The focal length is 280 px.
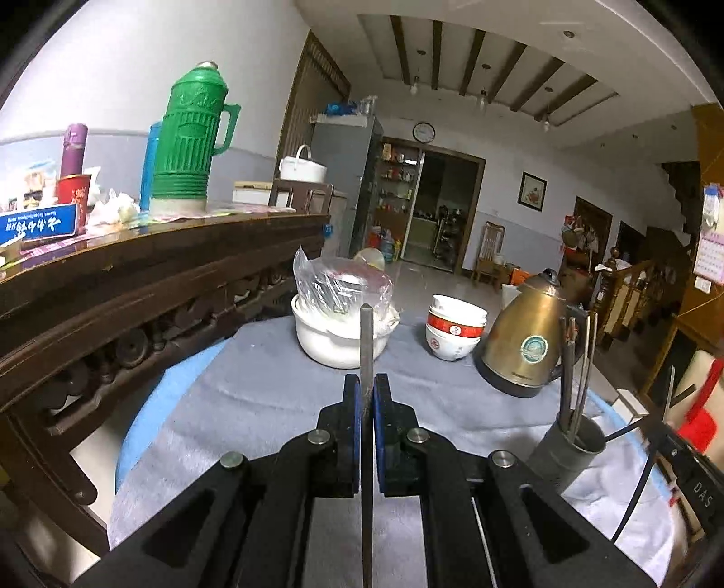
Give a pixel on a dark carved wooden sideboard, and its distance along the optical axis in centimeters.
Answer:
[135, 298], 26.5 centimeters

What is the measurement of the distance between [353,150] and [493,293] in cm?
282.9

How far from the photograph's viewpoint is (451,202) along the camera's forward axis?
4457mm

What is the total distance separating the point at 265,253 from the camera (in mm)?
579

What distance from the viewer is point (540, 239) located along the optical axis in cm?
395.7

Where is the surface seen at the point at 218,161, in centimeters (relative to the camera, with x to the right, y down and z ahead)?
(-93.3, -97.4, 145.7)

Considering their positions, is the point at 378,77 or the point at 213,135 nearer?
the point at 213,135

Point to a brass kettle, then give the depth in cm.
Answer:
(525, 344), 42.3 cm

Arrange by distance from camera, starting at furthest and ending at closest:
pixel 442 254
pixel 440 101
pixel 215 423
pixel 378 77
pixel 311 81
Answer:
pixel 442 254 > pixel 440 101 > pixel 378 77 > pixel 311 81 > pixel 215 423

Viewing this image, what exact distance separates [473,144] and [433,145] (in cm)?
67.4

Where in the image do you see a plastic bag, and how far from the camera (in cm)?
(341, 330), 39.8 cm

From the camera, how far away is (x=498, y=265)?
13.286 ft

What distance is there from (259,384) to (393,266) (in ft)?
12.496

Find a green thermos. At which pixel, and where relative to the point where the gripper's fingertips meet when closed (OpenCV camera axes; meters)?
(189, 145), offset (-0.315, -0.339, 0.243)

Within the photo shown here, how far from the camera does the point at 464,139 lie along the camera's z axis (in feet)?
12.146

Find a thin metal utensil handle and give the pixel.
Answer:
(367, 334)

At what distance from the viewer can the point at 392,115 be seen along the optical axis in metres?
3.774

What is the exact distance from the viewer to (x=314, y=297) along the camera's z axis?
408 millimetres

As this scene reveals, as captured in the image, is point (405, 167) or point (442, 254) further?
point (442, 254)

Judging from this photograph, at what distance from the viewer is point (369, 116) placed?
93.31 inches

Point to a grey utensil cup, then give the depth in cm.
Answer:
(568,452), 20.6 cm

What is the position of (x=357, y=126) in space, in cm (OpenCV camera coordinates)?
(-3.8, -189.4, 241.1)

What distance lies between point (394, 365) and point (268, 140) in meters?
2.242
